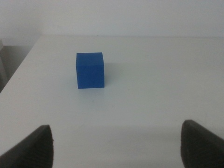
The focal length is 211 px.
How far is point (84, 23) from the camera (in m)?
0.609
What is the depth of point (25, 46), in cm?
65.3
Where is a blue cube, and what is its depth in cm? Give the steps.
Position in the image: (89, 70)
Opposite edges: (89, 53), (90, 88)
Size in the image = √((90 − 89)² + (88 − 53)²) = 35 px
Real size ≈ 6.7 cm
Depth = focal length × real size / size in the image = 211 × 6.7 / 35 = 40.4 cm
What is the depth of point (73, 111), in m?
0.352
